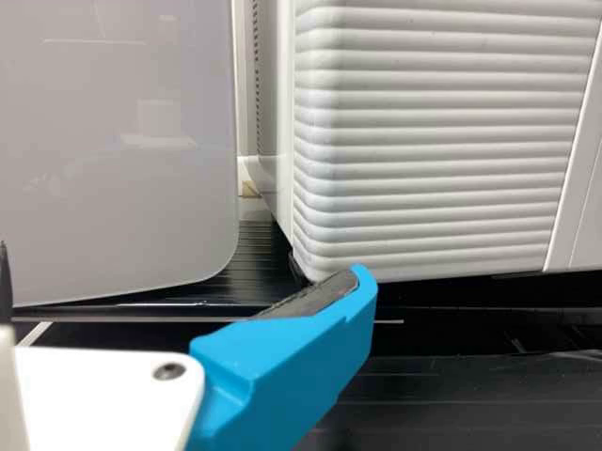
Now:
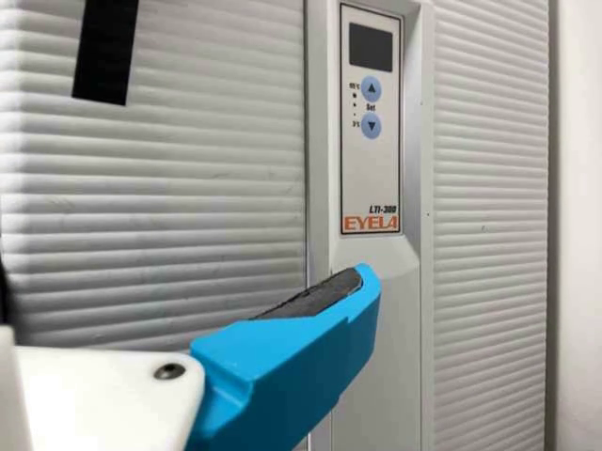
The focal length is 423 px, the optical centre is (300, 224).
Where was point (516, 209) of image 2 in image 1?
out of view
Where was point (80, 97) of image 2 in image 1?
out of view
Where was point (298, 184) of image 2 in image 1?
out of view
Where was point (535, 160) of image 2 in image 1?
out of view
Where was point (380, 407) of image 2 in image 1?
out of view
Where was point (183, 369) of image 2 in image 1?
on the gripper
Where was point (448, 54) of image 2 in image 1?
out of view
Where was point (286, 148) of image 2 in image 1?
out of view
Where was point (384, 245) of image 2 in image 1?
out of view
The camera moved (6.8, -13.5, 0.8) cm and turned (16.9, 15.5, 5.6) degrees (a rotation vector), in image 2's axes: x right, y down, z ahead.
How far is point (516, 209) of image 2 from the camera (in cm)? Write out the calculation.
Match in image 1: out of view, so can't triangulate
Depth ≈ 18.8 cm
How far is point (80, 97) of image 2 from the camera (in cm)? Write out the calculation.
Match in image 1: out of view, so can't triangulate
Depth ≈ 12.4 cm
